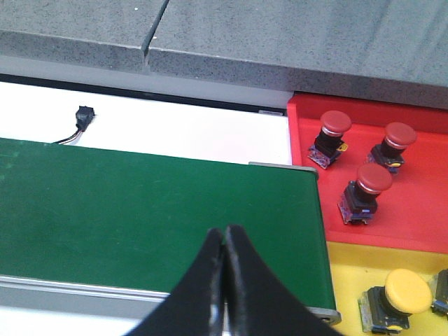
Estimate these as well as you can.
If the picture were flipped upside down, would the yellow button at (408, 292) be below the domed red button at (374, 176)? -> No.
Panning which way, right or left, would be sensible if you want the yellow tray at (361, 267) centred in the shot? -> Right.
